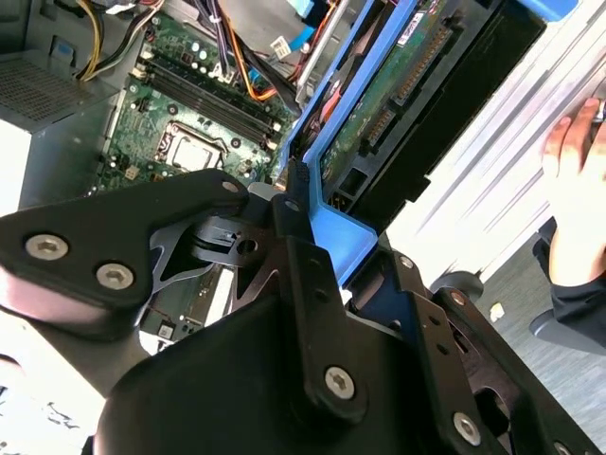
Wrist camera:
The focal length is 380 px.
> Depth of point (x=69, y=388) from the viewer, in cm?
6.2 cm.
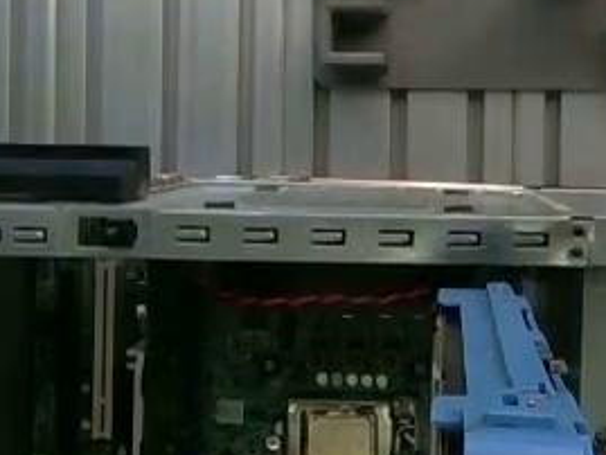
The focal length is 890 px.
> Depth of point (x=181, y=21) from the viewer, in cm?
46.7 cm.
